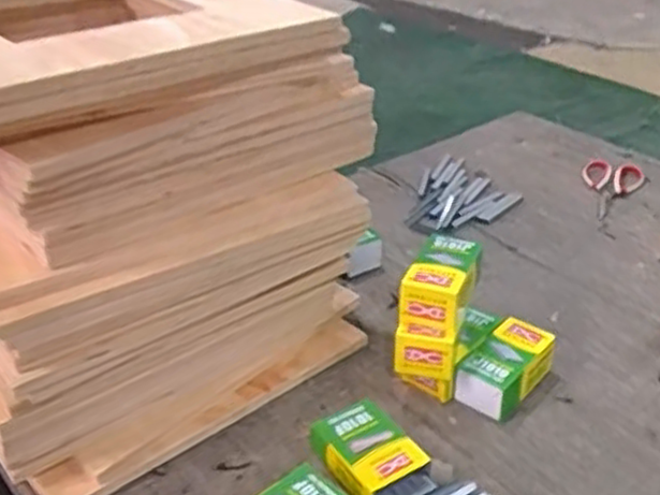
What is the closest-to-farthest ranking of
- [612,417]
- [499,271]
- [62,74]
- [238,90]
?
[62,74] → [238,90] → [612,417] → [499,271]

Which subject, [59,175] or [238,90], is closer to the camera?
[59,175]

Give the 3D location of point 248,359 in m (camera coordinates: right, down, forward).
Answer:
(-0.093, 0.128, 0.910)

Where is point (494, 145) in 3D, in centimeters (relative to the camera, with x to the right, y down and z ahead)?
(31.1, -19.3, 147.6)

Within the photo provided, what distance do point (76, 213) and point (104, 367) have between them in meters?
0.158

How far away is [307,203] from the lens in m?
0.857

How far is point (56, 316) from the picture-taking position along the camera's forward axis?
2.297 feet

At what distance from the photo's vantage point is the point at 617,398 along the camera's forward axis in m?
0.899

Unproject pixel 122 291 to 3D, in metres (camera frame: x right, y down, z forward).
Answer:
(-0.189, 0.040, 0.731)

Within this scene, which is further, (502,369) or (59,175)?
(502,369)

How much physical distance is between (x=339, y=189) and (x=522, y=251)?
419 millimetres

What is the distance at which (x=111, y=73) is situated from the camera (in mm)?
672

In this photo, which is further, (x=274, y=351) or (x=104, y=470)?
(x=274, y=351)

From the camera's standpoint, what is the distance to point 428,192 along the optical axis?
1316mm

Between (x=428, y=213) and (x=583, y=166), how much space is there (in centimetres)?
33.2

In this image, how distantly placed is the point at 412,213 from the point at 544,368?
412 mm

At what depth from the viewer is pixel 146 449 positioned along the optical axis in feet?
2.664

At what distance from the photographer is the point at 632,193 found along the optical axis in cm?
132.5

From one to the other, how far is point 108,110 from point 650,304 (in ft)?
2.463

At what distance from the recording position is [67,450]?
78.4 cm

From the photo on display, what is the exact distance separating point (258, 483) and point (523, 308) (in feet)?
1.449

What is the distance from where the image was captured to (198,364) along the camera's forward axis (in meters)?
0.857

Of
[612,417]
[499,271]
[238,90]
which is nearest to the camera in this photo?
[238,90]
